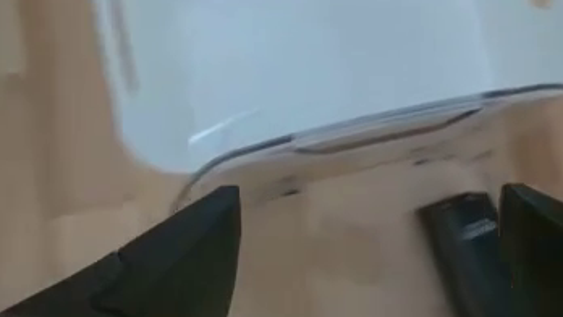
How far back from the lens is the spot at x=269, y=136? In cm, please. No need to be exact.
28
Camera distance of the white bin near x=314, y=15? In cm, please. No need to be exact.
28
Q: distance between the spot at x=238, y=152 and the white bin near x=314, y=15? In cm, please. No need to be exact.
14
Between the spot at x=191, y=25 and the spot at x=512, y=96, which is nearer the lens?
spot at x=512, y=96
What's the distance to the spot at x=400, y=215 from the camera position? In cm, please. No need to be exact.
28
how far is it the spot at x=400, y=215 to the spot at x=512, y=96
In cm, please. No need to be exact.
10
